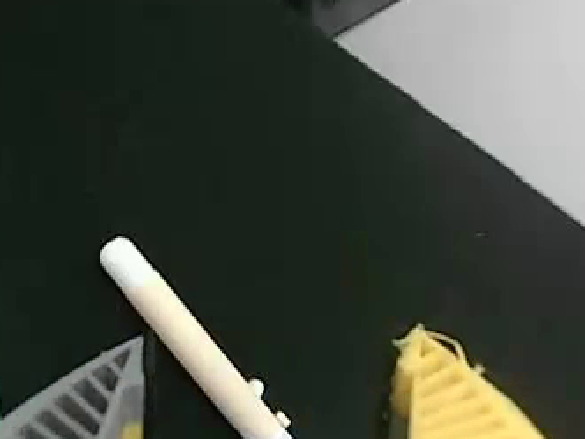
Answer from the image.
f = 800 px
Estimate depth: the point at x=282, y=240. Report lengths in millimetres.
Roughly 305 mm.
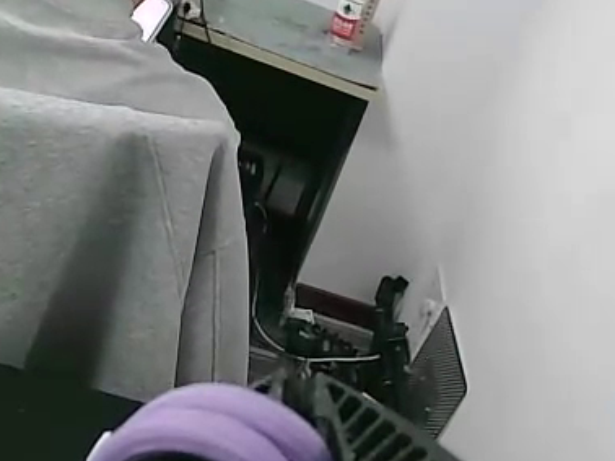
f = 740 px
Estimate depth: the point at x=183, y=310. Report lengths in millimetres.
Roughly 686 mm.
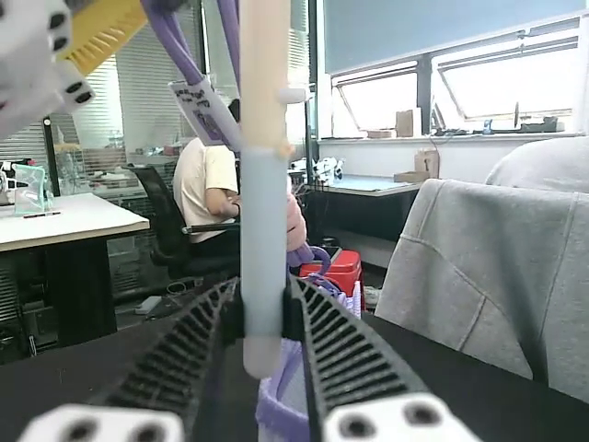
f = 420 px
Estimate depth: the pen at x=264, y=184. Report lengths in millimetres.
Roughly 118 mm.
